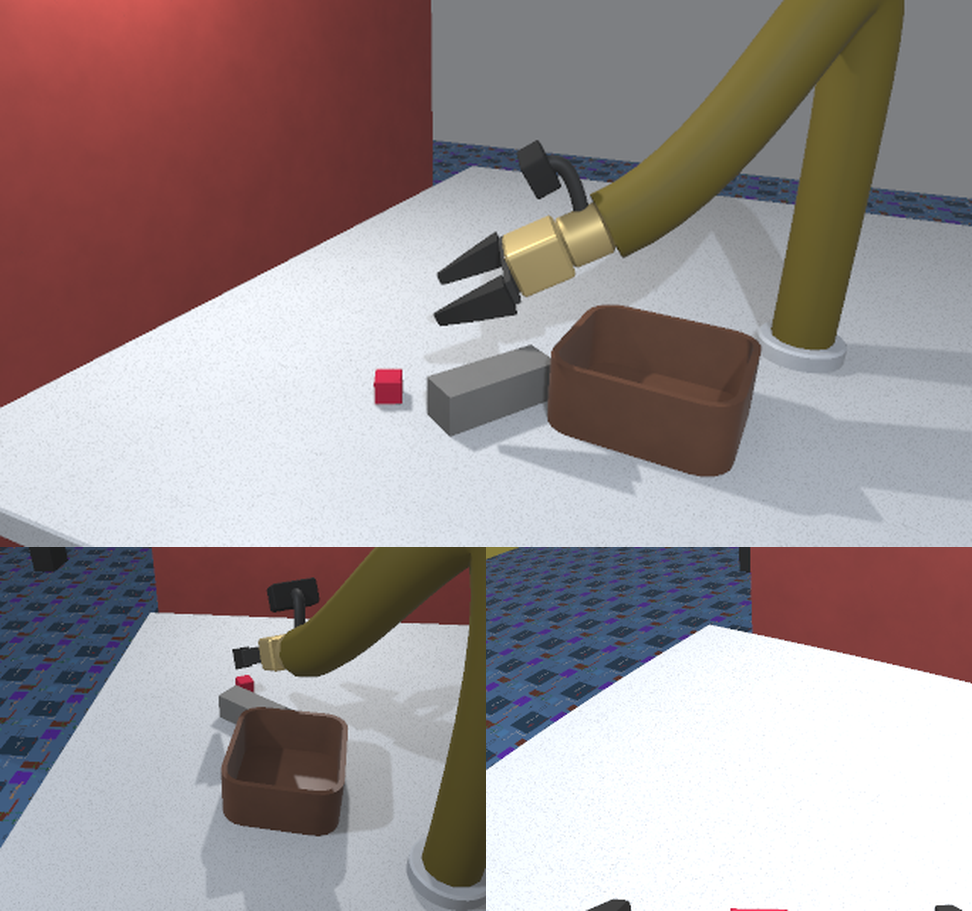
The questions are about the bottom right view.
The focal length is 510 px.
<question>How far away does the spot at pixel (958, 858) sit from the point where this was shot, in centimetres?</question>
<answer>25.4 cm</answer>
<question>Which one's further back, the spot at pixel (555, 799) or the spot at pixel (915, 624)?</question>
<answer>the spot at pixel (915, 624)</answer>
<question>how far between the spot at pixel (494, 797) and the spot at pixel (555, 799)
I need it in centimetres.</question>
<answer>4.7 cm</answer>
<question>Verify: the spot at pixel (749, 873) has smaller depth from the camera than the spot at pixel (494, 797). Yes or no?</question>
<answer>yes</answer>
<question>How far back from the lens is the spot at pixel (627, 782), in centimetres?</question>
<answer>33.5 cm</answer>
